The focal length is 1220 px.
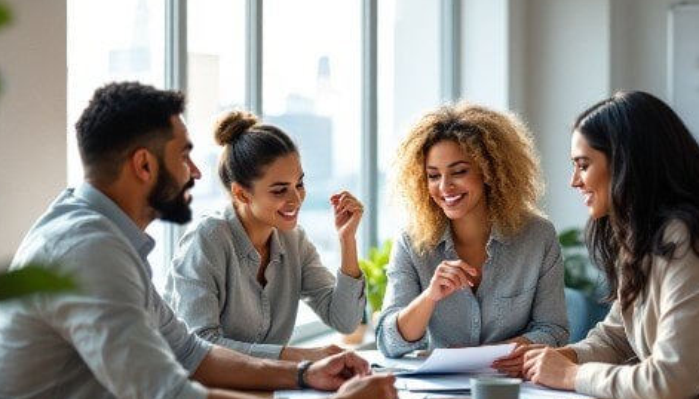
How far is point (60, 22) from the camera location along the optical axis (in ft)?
8.74

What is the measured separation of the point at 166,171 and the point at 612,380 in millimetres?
885

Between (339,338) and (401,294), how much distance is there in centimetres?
149

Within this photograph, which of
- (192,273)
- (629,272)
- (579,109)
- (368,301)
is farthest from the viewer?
(579,109)

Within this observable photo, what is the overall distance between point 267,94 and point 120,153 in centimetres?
210

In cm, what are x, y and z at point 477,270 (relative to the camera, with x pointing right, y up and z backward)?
(33, -18, -310)

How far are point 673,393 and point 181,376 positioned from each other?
859mm

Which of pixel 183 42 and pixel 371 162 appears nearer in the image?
pixel 183 42

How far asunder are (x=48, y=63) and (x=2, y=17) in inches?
69.6

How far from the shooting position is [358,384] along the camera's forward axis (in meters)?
1.94

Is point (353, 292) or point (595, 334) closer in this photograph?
point (595, 334)

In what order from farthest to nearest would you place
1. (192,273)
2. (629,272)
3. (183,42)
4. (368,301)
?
(368,301) > (183,42) > (192,273) > (629,272)

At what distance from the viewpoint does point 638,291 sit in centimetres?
232

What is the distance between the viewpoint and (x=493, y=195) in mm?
3166

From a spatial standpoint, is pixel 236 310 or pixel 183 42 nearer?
pixel 236 310

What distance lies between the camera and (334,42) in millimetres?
4866

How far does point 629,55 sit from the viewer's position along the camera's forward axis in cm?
625

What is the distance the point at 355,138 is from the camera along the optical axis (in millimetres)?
5083

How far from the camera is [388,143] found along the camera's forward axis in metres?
5.44

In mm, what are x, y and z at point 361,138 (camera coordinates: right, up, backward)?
(50, 255, -5133)

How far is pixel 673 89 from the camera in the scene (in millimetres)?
6196

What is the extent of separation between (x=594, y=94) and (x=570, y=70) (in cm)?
17

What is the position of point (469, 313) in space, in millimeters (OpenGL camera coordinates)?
(300, -286, -3036)
